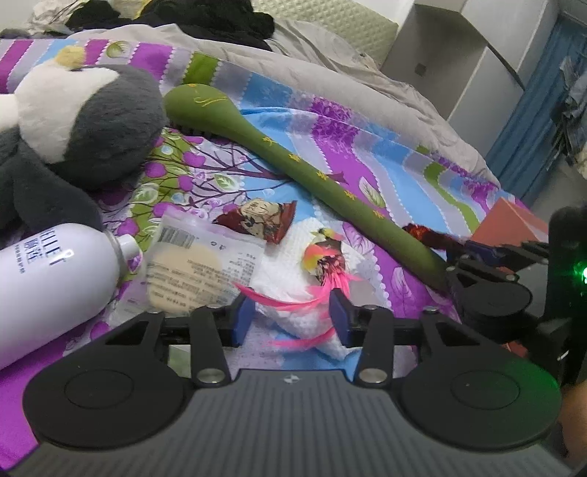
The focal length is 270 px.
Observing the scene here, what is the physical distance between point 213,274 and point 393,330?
11.2 centimetres

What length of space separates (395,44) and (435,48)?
0.385 meters

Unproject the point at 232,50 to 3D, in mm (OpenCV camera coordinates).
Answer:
(-122, -363, 459)

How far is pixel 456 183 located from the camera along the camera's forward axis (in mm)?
527

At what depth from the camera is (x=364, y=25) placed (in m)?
1.375

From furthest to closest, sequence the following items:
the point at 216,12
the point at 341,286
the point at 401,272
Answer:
1. the point at 216,12
2. the point at 401,272
3. the point at 341,286

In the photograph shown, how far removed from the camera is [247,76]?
39.0 centimetres

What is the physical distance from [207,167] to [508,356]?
278 millimetres

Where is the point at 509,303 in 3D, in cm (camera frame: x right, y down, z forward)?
(11.8, 4.0, 11.1)

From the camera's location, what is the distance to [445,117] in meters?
1.596

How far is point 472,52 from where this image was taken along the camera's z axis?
127.7 centimetres

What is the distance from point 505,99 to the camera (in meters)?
1.495

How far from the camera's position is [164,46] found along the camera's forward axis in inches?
12.79

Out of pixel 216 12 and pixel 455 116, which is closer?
pixel 216 12

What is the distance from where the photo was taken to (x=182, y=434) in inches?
1.54

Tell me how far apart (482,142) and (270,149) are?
2.267 meters

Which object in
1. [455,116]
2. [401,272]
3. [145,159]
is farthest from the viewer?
[455,116]

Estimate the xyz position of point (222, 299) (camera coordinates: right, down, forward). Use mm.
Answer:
(-41, 41, 155)

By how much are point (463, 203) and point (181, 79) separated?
1.801 feet

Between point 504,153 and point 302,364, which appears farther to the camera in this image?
point 504,153

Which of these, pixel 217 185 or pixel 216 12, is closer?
pixel 217 185

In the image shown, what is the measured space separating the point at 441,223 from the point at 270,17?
31.82 inches

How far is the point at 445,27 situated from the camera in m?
1.391
